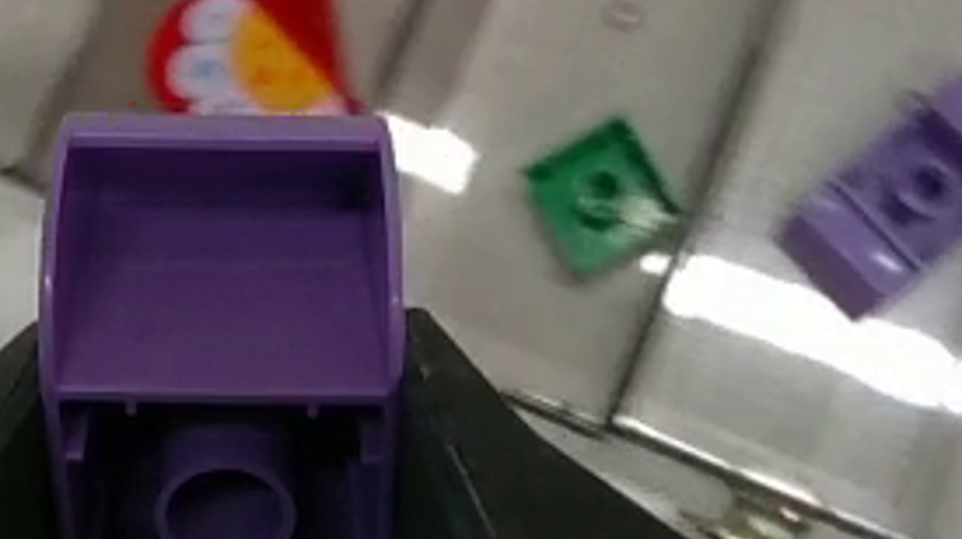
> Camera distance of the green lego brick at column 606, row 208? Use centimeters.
36.1 cm
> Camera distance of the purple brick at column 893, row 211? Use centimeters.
34.0 cm
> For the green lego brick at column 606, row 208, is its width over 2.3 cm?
yes
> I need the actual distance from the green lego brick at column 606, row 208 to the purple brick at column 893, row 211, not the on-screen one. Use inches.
2.7 in
